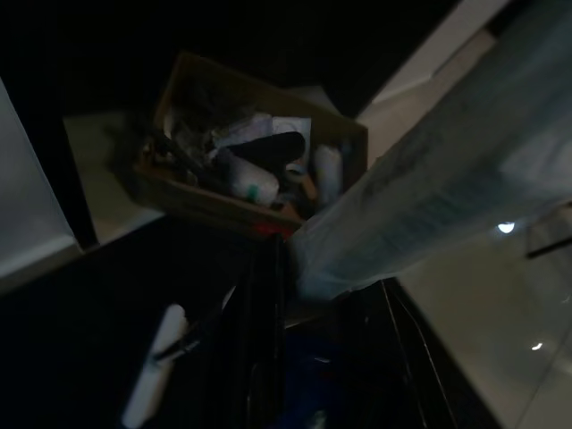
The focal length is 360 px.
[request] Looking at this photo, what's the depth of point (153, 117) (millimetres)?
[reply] ~669 mm
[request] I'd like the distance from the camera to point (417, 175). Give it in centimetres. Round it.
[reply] ~7 cm
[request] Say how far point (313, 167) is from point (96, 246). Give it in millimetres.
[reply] ~487 mm
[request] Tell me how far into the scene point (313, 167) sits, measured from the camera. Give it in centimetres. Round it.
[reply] ~84 cm
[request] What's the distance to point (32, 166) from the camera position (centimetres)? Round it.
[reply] ~38 cm
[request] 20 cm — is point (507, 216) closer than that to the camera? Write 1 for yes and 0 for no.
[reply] 1
